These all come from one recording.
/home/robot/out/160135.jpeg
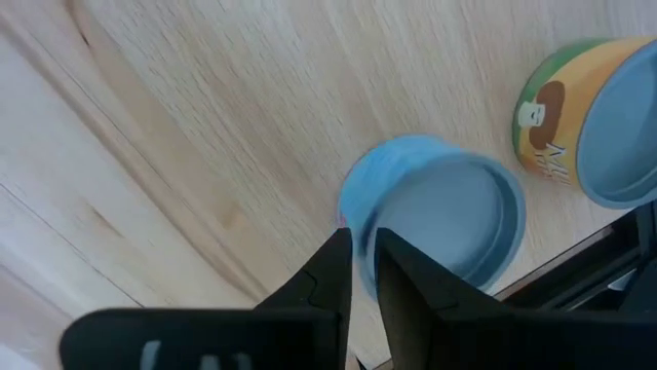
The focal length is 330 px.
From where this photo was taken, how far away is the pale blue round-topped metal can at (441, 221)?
~5.1 inches
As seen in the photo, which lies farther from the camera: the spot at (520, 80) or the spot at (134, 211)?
The spot at (134, 211)
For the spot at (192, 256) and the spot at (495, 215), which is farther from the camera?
The spot at (192, 256)
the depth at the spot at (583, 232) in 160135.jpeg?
~7.3 inches
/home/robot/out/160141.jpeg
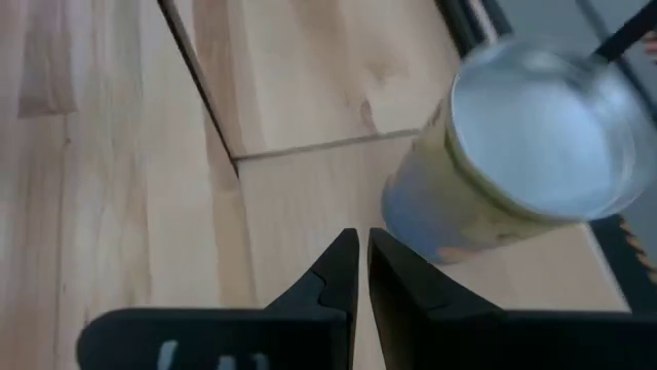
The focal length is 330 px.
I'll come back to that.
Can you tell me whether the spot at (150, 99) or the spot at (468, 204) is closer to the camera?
The spot at (468, 204)
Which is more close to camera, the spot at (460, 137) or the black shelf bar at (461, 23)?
The spot at (460, 137)
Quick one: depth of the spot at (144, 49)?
~10.9 inches
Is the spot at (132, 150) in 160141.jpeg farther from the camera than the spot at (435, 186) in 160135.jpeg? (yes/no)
Yes
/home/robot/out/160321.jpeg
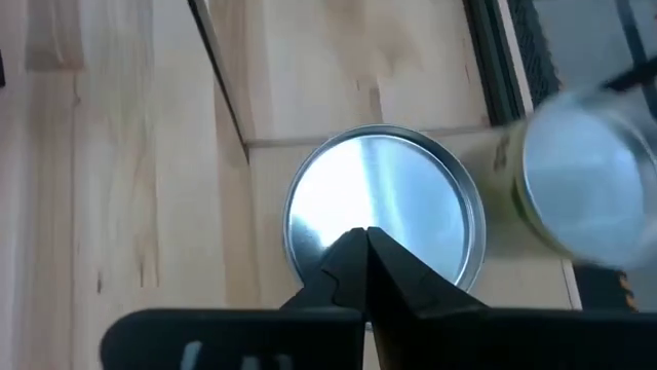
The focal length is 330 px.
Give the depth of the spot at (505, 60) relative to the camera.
~11.2 inches
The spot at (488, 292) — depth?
~8.3 inches
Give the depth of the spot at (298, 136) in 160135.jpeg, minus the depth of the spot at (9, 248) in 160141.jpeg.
-3.3 inches
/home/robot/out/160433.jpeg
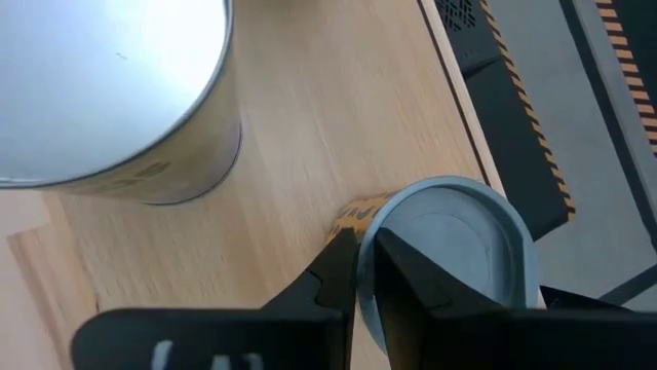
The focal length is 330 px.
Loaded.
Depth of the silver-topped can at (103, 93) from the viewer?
~2.3 inches
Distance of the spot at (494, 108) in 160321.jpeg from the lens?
~11.2 inches
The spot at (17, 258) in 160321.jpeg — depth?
~8.5 inches
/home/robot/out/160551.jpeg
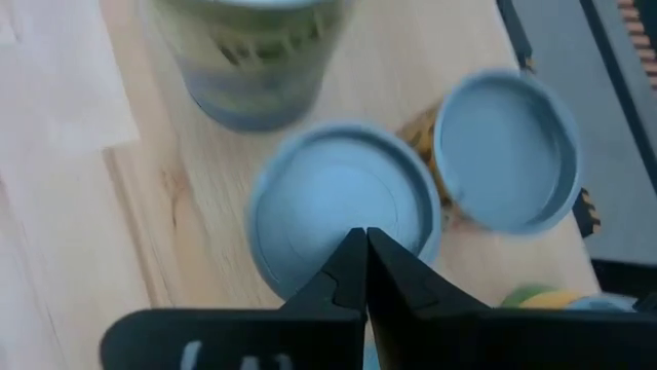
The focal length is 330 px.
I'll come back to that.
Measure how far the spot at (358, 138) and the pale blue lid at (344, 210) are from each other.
~1.0 inches
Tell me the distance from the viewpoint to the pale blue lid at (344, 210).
~4.4 inches
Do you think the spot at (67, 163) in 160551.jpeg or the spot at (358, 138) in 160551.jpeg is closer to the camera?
The spot at (358, 138) in 160551.jpeg
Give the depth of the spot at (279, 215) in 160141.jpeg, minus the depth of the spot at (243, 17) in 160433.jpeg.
1.0 inches
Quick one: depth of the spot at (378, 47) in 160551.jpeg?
~7.2 inches
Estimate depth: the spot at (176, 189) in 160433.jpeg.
~4.4 inches
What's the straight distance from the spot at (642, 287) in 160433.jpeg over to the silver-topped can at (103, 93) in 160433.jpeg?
~75.6 inches
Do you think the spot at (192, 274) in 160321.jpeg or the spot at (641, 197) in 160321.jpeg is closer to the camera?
The spot at (641, 197) in 160321.jpeg
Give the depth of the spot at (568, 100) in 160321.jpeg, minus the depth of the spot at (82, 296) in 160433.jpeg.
-1.8 inches
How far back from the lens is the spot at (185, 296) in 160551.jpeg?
~7.4 inches
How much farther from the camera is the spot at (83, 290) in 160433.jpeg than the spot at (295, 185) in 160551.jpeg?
2.5 inches
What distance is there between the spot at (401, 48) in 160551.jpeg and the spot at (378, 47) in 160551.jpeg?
~0.6 inches
